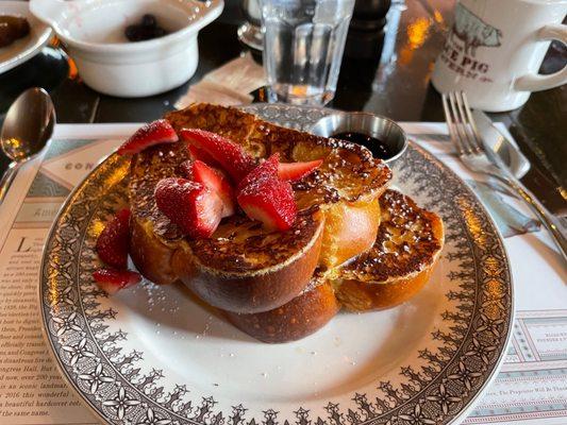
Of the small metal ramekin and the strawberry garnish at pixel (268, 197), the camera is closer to the strawberry garnish.
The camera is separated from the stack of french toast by 0.351 m.
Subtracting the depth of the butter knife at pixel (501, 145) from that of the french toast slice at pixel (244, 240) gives -0.132 m.
